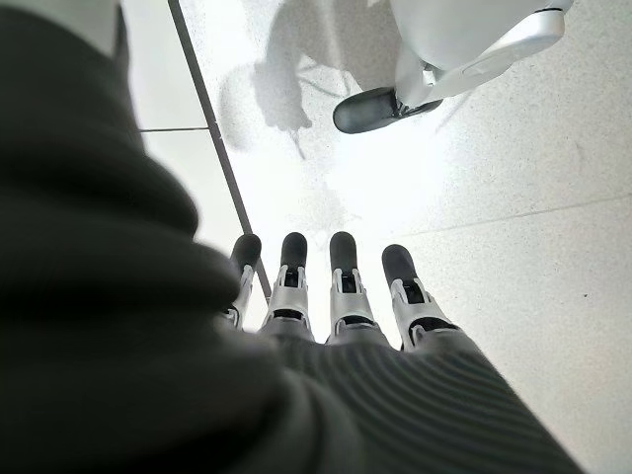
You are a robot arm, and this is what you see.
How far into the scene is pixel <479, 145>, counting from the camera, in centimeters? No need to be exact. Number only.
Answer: 46
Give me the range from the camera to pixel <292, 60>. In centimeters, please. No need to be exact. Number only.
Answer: 46
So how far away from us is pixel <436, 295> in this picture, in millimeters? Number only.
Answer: 545
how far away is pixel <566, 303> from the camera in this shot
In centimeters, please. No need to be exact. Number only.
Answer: 52
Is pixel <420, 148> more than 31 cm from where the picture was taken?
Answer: yes
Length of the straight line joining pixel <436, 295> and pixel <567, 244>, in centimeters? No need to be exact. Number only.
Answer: 22
